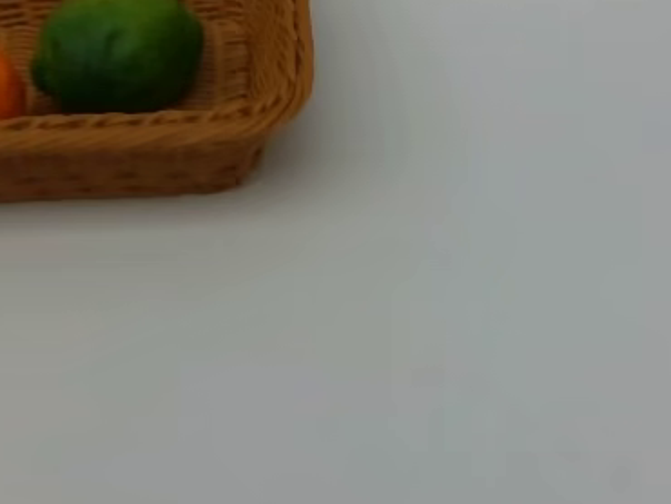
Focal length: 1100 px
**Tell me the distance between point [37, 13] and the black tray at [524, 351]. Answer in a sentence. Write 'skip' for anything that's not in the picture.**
skip

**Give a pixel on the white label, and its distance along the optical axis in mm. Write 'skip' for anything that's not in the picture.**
skip

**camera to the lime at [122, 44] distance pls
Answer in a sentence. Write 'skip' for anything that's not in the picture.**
From the look of it, the lime at [122, 44] is 542 millimetres from the camera.

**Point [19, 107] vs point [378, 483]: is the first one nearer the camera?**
Nope

